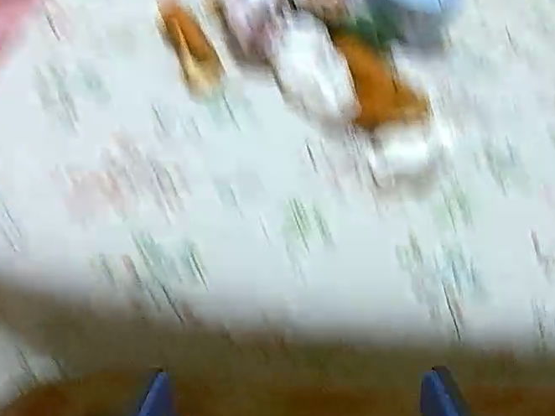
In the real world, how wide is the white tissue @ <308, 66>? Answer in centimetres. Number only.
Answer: 3.8
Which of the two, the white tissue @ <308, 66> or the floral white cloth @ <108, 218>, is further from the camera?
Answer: white tissue
